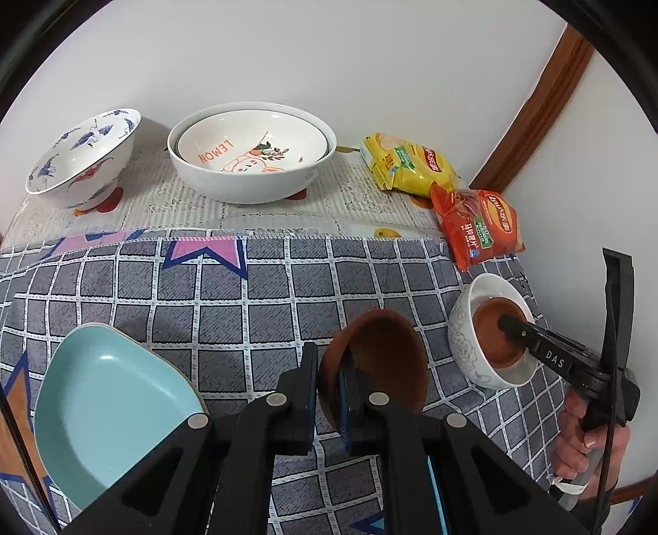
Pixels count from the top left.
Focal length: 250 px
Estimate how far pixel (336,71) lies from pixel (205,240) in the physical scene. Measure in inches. about 12.0 in
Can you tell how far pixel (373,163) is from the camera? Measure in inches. about 13.5 in
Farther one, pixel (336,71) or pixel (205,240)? pixel (336,71)
